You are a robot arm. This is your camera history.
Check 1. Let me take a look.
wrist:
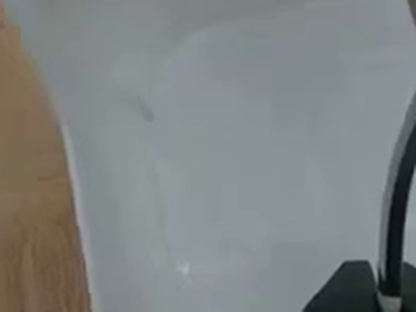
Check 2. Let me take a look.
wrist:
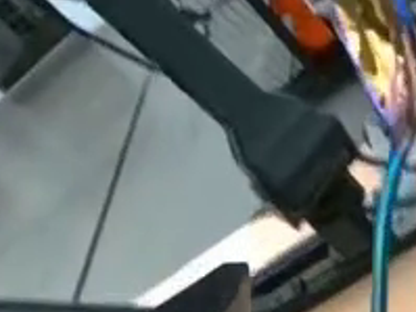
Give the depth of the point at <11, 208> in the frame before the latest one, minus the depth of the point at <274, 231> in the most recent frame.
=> -0.553 m.
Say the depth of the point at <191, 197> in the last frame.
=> 2.958 m.
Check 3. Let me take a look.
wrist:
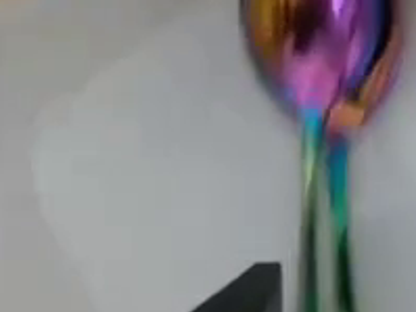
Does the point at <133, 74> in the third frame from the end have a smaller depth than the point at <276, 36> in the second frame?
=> Yes.
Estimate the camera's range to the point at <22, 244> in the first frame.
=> 0.169 m.
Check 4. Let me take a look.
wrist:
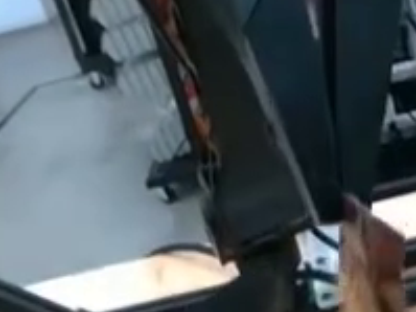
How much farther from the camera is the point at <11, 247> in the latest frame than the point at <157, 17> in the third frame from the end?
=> 2.264 m.
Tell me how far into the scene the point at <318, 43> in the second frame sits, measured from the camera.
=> 2.665 m.
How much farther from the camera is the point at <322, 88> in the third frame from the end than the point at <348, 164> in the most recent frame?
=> 2.642 m.
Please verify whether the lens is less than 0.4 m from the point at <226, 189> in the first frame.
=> Yes.
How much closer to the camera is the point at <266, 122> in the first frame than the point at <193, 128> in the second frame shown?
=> 3.353 m.
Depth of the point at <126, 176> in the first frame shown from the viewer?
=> 0.166 m.
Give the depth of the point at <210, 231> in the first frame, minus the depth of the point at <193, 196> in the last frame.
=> -2.572 m.
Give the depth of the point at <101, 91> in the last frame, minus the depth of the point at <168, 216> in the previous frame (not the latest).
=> 4.184 m.
